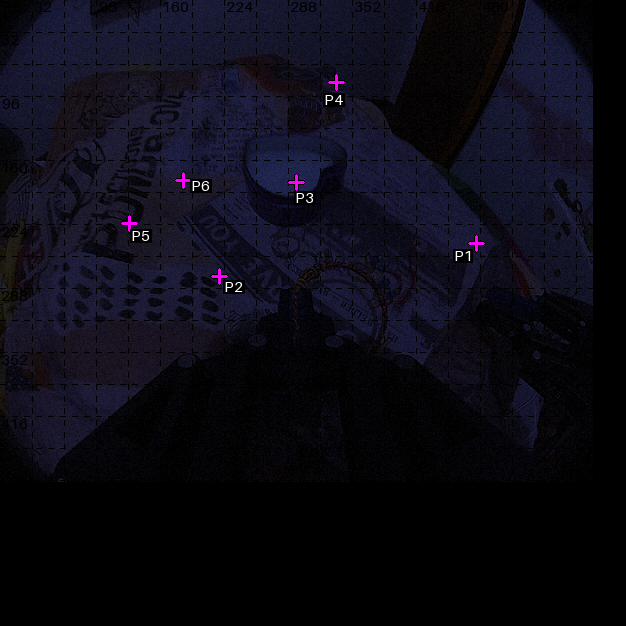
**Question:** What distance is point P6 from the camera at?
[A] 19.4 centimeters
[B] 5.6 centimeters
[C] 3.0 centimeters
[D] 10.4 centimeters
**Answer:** A

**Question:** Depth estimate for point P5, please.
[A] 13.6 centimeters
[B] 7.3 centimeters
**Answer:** A

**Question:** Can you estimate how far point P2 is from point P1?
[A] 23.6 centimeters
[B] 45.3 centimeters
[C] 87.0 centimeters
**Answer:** A

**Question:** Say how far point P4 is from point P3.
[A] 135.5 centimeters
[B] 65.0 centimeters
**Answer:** A

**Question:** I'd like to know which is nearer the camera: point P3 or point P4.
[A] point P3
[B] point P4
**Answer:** A

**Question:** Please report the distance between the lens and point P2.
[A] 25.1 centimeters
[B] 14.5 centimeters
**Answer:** B

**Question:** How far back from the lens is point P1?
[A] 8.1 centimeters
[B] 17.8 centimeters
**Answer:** B

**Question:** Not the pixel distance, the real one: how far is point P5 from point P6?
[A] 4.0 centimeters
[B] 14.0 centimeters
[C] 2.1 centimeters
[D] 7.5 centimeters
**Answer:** D

